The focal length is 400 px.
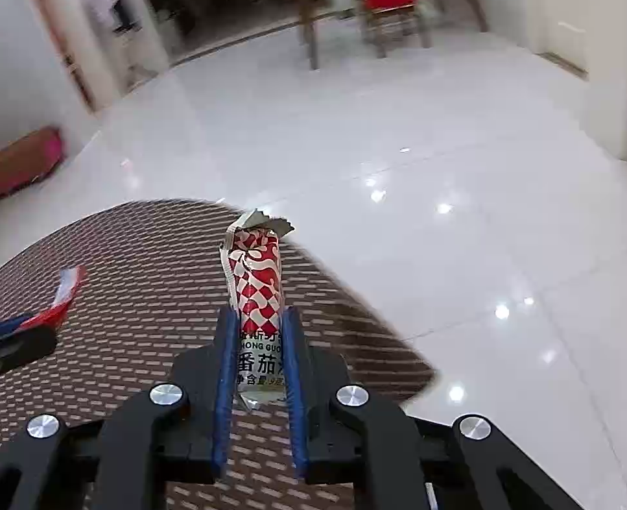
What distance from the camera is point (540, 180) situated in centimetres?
136.2

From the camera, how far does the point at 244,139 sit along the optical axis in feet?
7.121

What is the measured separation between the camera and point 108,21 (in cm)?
331.0

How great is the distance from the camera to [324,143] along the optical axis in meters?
1.917

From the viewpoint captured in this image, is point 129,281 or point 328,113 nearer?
point 129,281

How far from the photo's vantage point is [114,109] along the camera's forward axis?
3.484 m

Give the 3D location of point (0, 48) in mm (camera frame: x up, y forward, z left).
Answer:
(1648, 2179, 2488)

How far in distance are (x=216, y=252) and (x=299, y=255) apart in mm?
83

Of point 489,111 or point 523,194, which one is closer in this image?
point 523,194

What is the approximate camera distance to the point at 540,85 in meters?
1.879

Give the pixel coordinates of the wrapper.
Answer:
(67, 290)

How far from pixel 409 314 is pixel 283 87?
82.02 inches

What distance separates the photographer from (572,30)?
5.854ft

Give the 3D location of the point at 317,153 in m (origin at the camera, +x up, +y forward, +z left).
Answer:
(0.480, 1.864, -0.024)

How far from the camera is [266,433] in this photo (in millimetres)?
232

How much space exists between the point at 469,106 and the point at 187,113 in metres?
2.008

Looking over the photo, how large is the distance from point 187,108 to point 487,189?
2.362 metres

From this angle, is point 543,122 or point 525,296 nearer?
point 525,296
